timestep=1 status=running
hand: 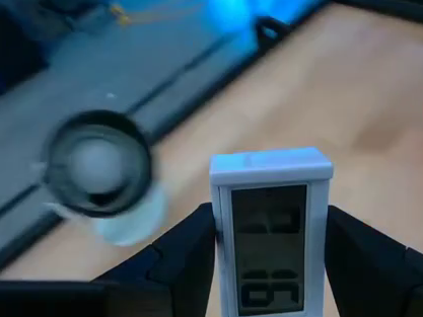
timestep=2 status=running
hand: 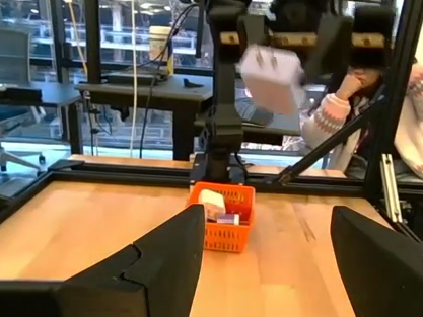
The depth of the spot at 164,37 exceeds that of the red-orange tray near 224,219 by 91.0 cm.
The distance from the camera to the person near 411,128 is 78.6 cm.
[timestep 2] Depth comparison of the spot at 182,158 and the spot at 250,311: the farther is the spot at 182,158.
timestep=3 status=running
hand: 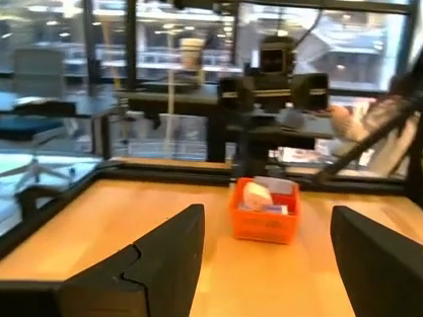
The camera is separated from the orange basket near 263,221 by 50.8 cm.
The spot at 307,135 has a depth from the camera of 105.9 cm.
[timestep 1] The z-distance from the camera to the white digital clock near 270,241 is 9.7 cm.
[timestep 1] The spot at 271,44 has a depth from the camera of 61.9 cm.
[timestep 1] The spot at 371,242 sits 7.3 cm from the camera.
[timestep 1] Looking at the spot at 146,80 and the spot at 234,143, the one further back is the spot at 146,80.
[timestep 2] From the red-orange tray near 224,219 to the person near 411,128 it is 57.9 cm.
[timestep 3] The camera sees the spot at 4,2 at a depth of 325.9 cm.
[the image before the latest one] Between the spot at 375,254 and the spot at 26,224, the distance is 61.9 cm.
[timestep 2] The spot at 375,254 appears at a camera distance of 7.3 cm.
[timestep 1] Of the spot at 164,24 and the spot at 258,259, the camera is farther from the spot at 164,24.
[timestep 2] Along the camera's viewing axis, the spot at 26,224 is 57.5 cm out.
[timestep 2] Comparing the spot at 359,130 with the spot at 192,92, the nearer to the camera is the spot at 359,130.
